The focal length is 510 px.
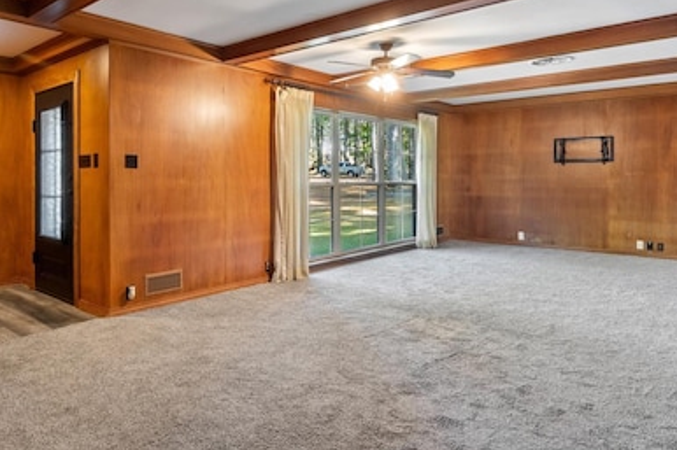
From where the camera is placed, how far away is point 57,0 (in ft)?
9.66

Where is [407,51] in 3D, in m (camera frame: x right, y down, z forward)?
(0.67, -1.73, 4.99)

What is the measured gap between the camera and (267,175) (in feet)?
18.1

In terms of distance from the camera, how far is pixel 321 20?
392cm

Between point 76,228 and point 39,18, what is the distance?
189 centimetres

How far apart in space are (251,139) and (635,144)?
5590 millimetres

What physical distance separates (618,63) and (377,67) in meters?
2.91

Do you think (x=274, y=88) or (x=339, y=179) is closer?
(x=274, y=88)

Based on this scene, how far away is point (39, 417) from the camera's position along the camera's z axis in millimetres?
2460

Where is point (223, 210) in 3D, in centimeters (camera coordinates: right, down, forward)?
(-116, -15, 505)

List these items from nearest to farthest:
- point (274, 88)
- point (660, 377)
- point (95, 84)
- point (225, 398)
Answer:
point (225, 398) < point (660, 377) < point (95, 84) < point (274, 88)

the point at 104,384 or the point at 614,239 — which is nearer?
the point at 104,384

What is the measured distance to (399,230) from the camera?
8.03 m

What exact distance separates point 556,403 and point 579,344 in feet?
3.61

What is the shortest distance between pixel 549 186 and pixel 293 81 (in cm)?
469

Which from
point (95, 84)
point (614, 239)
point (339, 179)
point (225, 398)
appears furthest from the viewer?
point (614, 239)

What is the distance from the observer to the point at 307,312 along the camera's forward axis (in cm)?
443

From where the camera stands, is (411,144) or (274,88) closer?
(274,88)

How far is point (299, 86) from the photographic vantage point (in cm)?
591

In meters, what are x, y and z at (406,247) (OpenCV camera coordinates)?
(0.99, 0.31, 7.93)

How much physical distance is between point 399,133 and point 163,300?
15.2 feet

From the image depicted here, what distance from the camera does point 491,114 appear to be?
8778mm

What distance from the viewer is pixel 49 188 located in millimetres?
4795
